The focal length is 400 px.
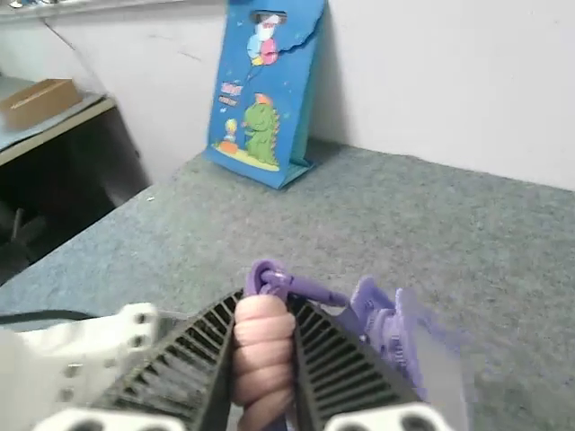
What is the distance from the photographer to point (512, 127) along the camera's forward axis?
1.550ft

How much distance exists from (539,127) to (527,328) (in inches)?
9.08

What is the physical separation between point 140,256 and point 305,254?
0.236 m

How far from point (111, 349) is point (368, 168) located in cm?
49.1

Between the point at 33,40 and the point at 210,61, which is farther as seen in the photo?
the point at 33,40

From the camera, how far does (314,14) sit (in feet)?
1.745

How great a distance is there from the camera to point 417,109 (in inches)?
21.25

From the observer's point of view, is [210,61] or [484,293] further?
[210,61]

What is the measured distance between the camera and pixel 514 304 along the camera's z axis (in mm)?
371

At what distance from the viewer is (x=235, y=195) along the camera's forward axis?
2.032 ft

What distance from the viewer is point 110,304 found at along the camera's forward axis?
1.629 feet

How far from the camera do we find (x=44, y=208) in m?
1.347

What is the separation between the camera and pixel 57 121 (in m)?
1.065

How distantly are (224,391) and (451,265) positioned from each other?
1.237 feet

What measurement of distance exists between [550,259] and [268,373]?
39.9cm

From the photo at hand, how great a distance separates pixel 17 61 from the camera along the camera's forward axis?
4.893ft

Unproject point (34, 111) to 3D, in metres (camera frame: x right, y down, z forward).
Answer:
(-0.696, -0.277, 1.077)

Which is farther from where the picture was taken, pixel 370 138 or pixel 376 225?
pixel 370 138

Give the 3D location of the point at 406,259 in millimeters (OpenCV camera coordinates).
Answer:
(120, 48, 442)

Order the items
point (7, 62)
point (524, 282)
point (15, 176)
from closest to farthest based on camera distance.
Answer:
point (524, 282)
point (15, 176)
point (7, 62)

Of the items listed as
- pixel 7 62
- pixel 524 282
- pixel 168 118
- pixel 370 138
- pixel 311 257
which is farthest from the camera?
pixel 7 62

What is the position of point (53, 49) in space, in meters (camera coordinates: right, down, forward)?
(-0.724, -0.496, 1.207)

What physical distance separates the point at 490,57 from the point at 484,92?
1.59 inches
